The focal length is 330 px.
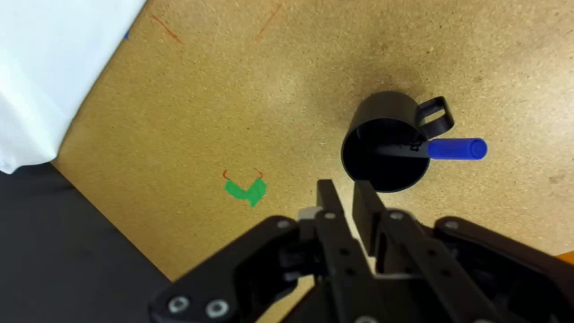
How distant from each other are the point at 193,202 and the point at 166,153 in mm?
102

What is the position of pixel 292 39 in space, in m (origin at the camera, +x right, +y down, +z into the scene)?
(0.006, -0.151, 0.403)

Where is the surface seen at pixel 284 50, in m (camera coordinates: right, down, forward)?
(-0.004, -0.141, 0.412)

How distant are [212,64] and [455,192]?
1.199ft

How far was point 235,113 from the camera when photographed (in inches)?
18.84

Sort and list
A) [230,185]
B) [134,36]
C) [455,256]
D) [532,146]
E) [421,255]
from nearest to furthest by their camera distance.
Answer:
1. [421,255]
2. [455,256]
3. [532,146]
4. [134,36]
5. [230,185]

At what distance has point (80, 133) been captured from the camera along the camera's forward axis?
23.90 inches

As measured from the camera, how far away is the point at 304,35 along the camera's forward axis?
396 millimetres

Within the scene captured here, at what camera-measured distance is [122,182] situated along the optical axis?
2.082 ft

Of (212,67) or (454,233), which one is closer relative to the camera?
(454,233)

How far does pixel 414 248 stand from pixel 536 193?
389mm

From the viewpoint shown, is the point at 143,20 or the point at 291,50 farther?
the point at 143,20

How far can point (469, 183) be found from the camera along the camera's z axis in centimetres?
41.2

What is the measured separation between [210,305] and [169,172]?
53.2cm

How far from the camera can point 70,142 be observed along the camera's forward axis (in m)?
0.629

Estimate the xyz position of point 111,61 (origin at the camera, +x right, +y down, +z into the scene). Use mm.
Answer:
(-271, -157, 509)

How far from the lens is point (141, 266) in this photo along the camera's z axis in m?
0.712

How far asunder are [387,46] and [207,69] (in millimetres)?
242

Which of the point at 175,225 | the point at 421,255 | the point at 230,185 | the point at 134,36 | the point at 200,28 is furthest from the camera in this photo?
the point at 175,225

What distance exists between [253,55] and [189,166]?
0.228 meters

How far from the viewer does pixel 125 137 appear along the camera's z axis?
0.575 meters

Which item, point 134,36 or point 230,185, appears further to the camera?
point 230,185

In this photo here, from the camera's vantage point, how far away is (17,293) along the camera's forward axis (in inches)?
21.59
